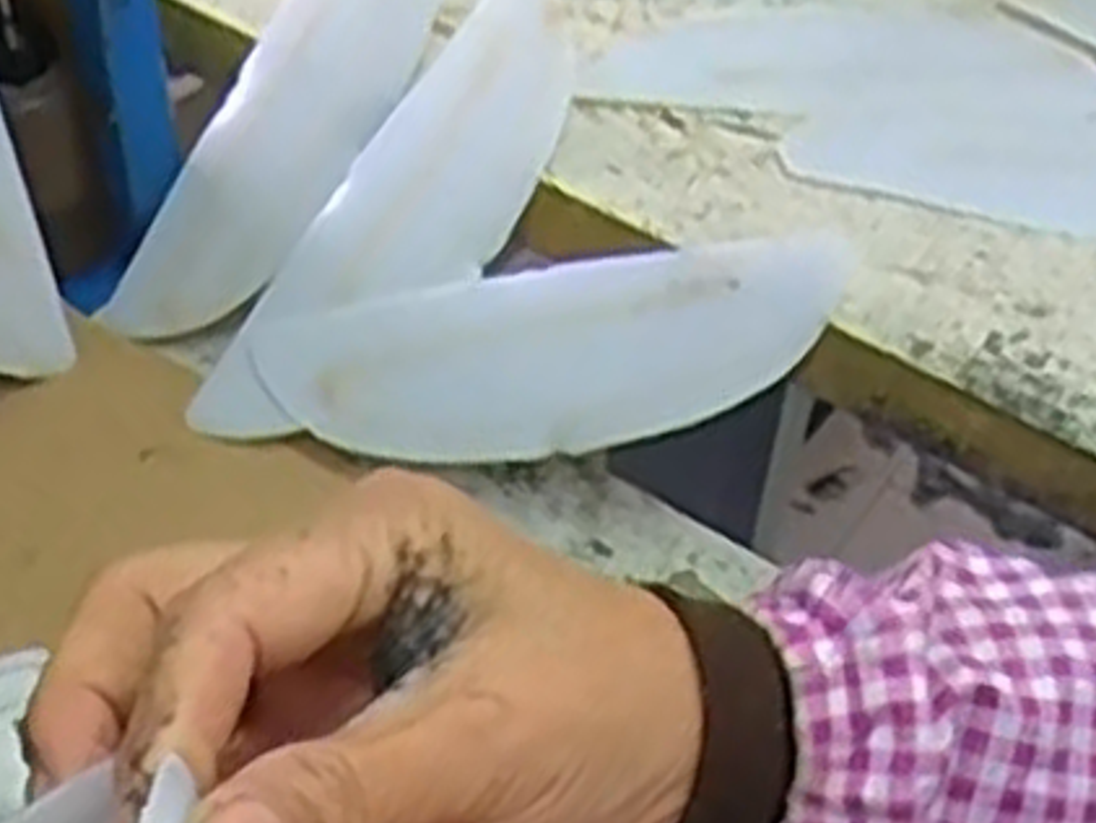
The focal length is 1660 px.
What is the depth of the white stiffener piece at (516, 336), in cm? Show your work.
Opposite edges: (264, 386), (847, 283)
True size ≈ 21.9 cm
Apparent size = √((847 - 264)² + (386 - 283)²) = 592 px
Distance from the camera = focal length · true size / apparent size = 1660 · 21.9 / 592 = 61.4 cm
